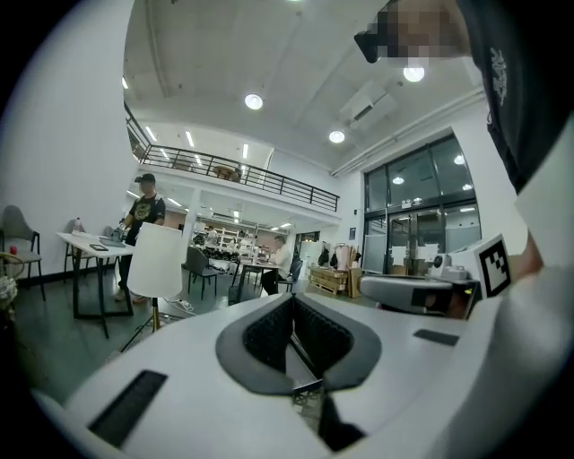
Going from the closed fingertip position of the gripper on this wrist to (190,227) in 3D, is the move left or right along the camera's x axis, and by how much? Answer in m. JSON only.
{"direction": "left", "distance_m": 2.773}

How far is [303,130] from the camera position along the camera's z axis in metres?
4.571

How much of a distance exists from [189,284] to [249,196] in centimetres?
295.5

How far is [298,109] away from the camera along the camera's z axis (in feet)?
12.271

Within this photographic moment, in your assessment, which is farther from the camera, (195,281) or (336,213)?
(336,213)

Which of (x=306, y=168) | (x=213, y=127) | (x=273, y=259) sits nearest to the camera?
(x=273, y=259)

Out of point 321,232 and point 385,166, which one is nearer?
point 385,166

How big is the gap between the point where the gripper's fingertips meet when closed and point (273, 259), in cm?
235.9

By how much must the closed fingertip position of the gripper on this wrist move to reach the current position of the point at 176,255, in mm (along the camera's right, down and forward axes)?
(-306, 17, 183)

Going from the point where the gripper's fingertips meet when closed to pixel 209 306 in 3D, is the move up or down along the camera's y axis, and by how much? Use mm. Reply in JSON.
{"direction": "down", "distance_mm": 1082}

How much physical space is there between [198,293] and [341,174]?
6.359 m

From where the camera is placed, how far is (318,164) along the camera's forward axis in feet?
17.512

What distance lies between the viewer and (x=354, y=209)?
4756 mm

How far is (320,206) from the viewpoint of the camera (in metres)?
5.283

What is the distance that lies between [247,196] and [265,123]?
295.0 cm

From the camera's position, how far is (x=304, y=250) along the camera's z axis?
22.939 feet

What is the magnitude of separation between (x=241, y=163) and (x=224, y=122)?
1758mm

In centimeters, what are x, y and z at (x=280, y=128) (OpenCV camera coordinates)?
(-34.2, -383.1, 445.3)

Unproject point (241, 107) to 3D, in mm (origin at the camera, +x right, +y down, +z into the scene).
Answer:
(-1703, -4386, 3730)

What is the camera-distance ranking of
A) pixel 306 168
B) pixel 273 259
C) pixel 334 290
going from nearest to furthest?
pixel 273 259
pixel 334 290
pixel 306 168

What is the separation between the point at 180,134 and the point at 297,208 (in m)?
6.252

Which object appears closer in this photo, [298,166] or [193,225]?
[193,225]

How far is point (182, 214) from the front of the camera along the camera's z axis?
6656 millimetres

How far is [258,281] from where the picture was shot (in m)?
3.412

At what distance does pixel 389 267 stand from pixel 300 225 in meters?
4.319

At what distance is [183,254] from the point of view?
3189 millimetres

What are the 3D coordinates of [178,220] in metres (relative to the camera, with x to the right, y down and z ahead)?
(-6.326, -0.475, 6.520)
